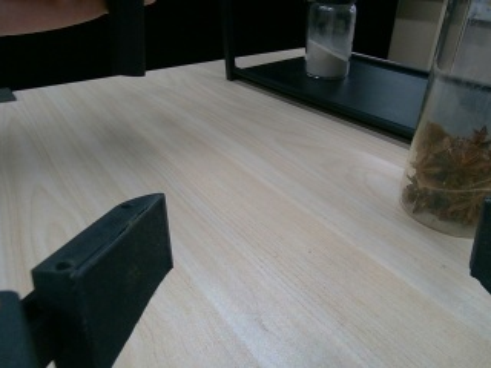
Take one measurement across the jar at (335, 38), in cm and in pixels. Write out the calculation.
Real span ≈ 5.5 cm
Edges: (308, 37), (352, 40)
Span in the image = √((352 − 308)² + (40 − 37)²) = 44 px
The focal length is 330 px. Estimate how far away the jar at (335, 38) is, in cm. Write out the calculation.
Distance = focal length × real span / span in the image = 330 × 5.5 / 44 = 41.2 cm
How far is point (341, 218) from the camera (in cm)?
20.8
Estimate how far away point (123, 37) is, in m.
0.24
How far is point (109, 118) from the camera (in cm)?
32.8
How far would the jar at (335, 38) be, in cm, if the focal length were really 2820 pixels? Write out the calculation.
Distance = focal length × real span / span in the image = 2820 × 5.5 / 44 = 352.5 cm
